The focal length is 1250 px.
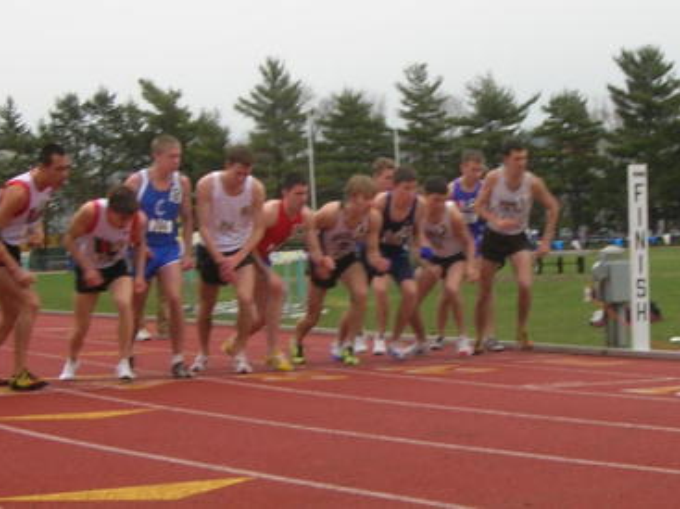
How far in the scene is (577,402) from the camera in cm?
802

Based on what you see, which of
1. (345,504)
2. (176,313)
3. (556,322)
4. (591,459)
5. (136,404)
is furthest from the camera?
(556,322)

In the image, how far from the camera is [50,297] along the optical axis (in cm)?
2813

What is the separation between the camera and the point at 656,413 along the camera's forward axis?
7.44 metres

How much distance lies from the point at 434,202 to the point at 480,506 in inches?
265

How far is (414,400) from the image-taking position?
827 centimetres

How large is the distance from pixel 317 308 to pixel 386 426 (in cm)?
405

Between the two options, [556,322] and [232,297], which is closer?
[556,322]

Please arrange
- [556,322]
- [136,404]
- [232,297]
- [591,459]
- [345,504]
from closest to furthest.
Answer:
[345,504], [591,459], [136,404], [556,322], [232,297]

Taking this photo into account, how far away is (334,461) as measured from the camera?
5930 mm

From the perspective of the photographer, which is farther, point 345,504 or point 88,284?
point 88,284

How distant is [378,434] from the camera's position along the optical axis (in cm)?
679

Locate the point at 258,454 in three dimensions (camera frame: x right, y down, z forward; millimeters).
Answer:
(-402, 987, 6173)

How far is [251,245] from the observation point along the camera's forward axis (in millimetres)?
10136

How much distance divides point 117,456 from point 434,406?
2.50 metres

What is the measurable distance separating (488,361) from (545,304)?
755 centimetres

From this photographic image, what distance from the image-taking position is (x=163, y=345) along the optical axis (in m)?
13.8

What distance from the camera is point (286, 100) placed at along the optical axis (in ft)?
224

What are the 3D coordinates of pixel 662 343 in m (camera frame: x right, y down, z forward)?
(3.14, 0.87, 12.28)

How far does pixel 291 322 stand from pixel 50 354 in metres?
4.82

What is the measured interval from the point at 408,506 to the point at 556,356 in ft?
22.6

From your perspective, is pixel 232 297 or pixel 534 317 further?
pixel 232 297

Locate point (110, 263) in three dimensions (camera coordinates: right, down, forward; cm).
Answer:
(-175, 7, 949)
